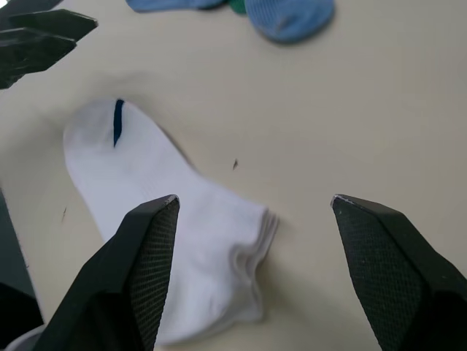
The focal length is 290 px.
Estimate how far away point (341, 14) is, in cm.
24.1
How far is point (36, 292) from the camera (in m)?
0.210
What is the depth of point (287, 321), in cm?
13.4
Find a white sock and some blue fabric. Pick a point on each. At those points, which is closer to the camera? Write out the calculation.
White sock: at (226, 232), depth ≈ 16.6 cm
Blue fabric: at (286, 21), depth ≈ 24.7 cm
Comparison: 16.6 < 24.7
Closer: white sock
